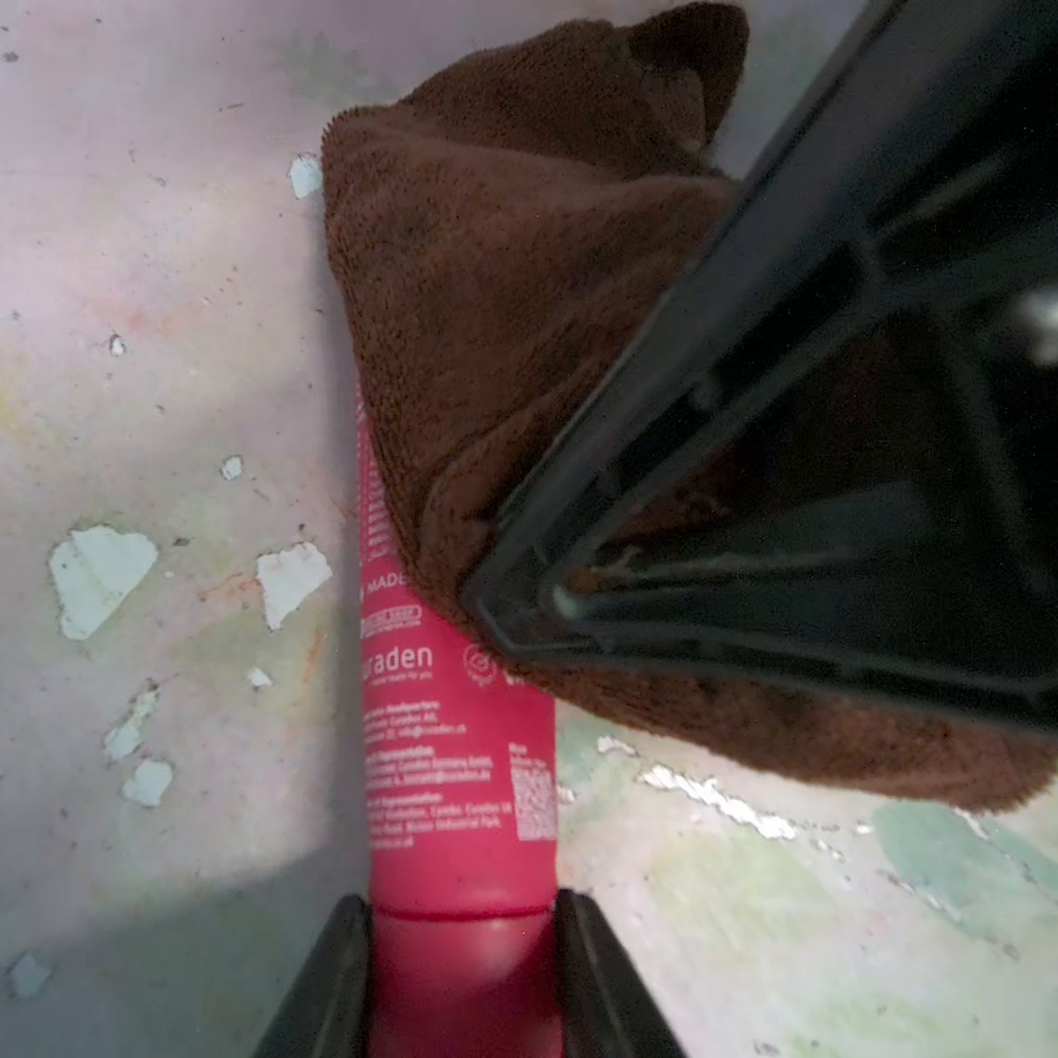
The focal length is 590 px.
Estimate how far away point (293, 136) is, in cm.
14.1
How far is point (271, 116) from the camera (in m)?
0.14
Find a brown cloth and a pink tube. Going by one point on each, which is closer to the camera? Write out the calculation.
Brown cloth: at (450, 222), depth ≈ 11.0 cm
Pink tube: at (461, 802), depth ≈ 8.7 cm
Depths: 8.7 < 11.0
Closer: pink tube
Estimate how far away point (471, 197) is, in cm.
11.1
